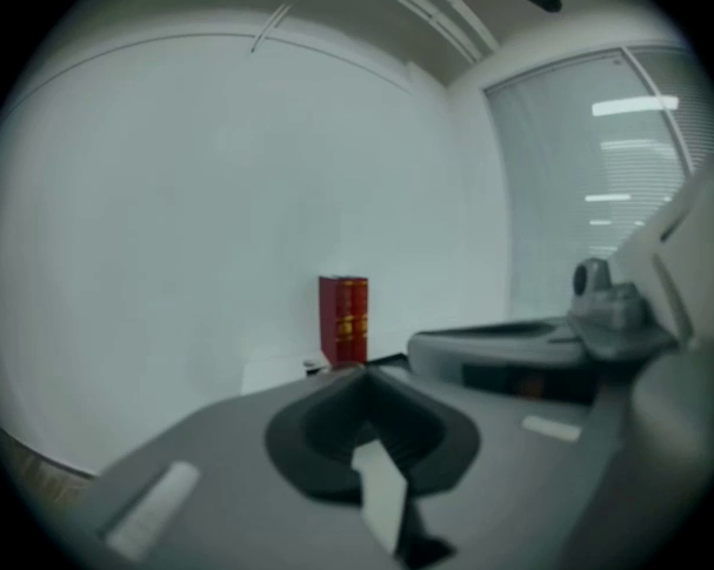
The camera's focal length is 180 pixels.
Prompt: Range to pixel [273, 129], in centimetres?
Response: 44.9 centimetres

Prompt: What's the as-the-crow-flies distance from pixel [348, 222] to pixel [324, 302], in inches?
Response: 11.8 inches

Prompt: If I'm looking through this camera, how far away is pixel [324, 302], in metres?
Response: 0.531 metres

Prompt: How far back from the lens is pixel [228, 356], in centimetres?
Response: 46.7 centimetres

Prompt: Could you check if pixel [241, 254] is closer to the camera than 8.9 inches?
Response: no

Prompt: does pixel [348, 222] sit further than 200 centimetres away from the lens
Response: no

